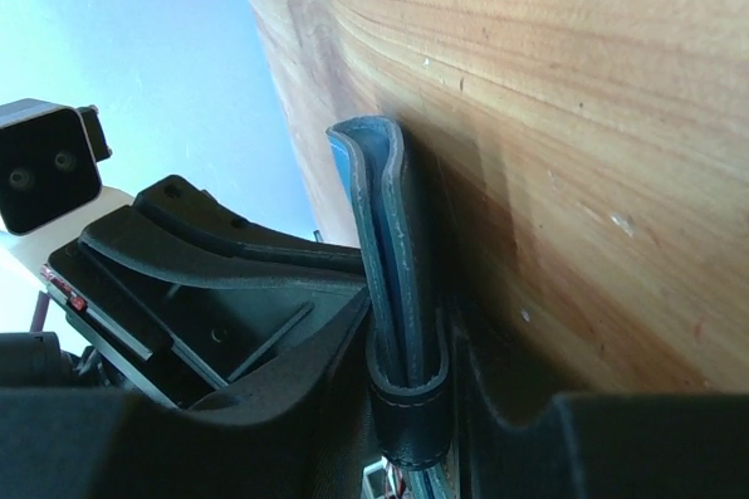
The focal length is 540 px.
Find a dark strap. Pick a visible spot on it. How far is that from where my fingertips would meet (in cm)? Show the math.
Where the fingertips would meet: pixel (414, 300), depth ≈ 14.9 cm
Dark strap: pixel (409, 370), depth ≈ 10.7 cm
Forward = object depth − fingertip depth = 10.7 − 14.9 = -4.2 cm
Right of the fingertips ≈ 0.1 cm
Down from the fingertips ≈ 0.8 cm
Total distance = √(forward² + right² + down²) = √((-4.2)² + 0.1² + 0.8²) = 4.3 cm
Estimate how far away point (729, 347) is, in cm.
5.6
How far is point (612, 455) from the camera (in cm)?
3.1
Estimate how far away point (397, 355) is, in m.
0.108
